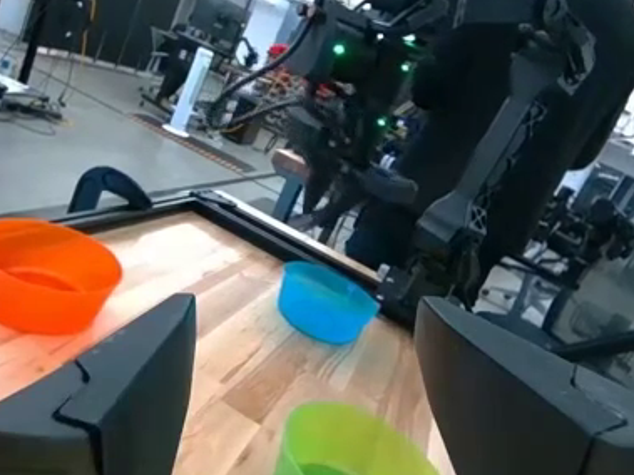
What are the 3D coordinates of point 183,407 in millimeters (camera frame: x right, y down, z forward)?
(-24, 30, 95)

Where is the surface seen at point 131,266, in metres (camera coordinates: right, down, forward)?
(-0.202, 0.032, 0.572)

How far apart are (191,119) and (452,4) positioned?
505.9 cm

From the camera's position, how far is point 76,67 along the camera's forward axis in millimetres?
5078

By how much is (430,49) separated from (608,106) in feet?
0.828

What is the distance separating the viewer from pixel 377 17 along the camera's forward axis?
54.1 centimetres

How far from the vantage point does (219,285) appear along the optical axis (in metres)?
0.632

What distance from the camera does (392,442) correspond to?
1.365 ft

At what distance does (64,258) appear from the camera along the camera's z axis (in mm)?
477

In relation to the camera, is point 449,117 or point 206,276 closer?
point 449,117

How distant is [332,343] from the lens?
0.624 meters

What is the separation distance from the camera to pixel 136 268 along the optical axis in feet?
1.883

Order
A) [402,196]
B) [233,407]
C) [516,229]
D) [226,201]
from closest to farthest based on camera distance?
[233,407]
[402,196]
[516,229]
[226,201]

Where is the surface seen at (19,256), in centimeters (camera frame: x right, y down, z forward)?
(-26.2, 1.7, 45.3)

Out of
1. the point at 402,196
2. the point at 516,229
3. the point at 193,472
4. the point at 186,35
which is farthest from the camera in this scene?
the point at 186,35

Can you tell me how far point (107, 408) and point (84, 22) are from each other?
18.230 ft

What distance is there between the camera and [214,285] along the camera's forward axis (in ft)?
2.049

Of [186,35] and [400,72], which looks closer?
[400,72]

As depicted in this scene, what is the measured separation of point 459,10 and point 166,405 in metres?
0.534

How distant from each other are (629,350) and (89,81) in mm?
5462

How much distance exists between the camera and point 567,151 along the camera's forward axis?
0.683m

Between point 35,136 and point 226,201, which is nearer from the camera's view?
point 226,201

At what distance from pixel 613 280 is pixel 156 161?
354.7 cm
